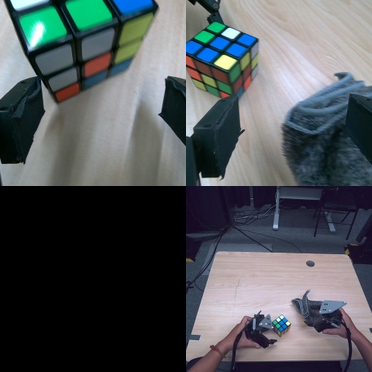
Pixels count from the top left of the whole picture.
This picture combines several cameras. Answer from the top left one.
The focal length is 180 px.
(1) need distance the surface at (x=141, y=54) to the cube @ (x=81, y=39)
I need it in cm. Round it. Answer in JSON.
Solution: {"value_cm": 8}
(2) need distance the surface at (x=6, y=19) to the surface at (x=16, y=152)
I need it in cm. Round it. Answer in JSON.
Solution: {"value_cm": 11}
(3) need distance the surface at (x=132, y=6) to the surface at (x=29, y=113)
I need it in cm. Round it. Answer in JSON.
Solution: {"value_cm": 6}
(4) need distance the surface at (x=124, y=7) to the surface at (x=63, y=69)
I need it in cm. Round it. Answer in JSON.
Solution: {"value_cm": 3}
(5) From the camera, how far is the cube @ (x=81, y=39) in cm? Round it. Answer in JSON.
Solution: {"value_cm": 6}
